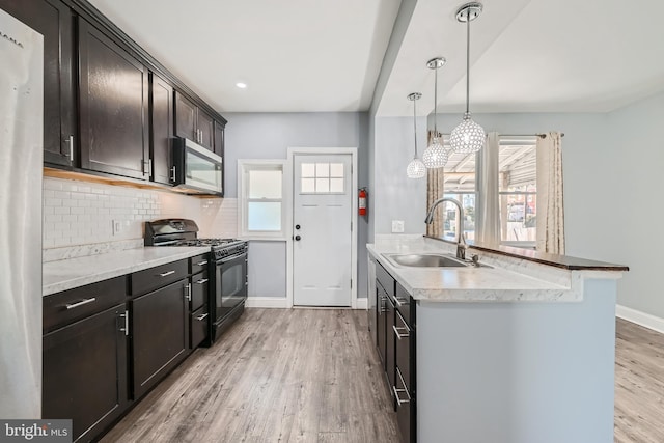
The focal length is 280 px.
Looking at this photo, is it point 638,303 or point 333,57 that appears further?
point 638,303

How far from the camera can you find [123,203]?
8.04ft

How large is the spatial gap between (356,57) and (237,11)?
3.35 feet

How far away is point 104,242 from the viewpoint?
221 cm

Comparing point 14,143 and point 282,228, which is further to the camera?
point 282,228

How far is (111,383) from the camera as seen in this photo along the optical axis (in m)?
1.51

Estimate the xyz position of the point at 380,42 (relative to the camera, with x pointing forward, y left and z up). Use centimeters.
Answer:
(221, -38, 143)

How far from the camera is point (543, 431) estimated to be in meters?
1.13

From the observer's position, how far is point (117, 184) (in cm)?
235

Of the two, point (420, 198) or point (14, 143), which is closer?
point (14, 143)

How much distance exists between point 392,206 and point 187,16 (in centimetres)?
242

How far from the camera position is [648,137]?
10.6 feet

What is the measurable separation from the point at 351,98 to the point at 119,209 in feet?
8.58

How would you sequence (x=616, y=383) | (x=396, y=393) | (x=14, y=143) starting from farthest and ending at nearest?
(x=616, y=383) → (x=396, y=393) → (x=14, y=143)

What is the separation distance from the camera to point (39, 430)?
1027mm

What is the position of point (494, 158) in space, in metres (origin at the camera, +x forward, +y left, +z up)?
(3.66, -2.14, 0.83)

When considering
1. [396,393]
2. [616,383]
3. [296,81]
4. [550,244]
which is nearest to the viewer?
[396,393]

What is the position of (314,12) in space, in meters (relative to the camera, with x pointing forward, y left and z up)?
(1.89, 0.12, 1.42)

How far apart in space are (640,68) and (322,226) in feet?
11.9

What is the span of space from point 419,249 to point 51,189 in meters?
2.88

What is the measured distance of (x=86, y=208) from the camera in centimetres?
208

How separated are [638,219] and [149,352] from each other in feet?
17.0

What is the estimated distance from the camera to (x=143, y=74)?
2.23 m
